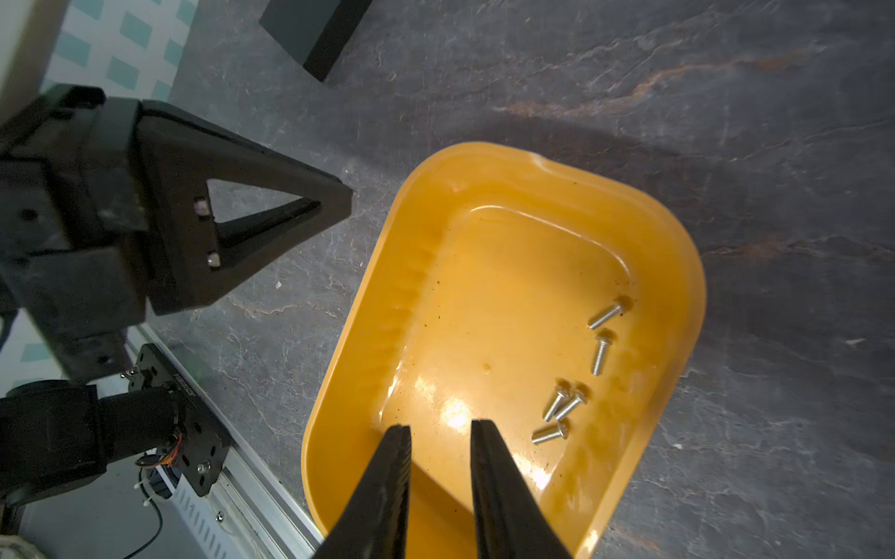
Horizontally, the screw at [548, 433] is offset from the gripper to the right.
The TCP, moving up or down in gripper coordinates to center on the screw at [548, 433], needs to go 9 centimeters down.
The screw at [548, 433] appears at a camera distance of 21 centimeters.
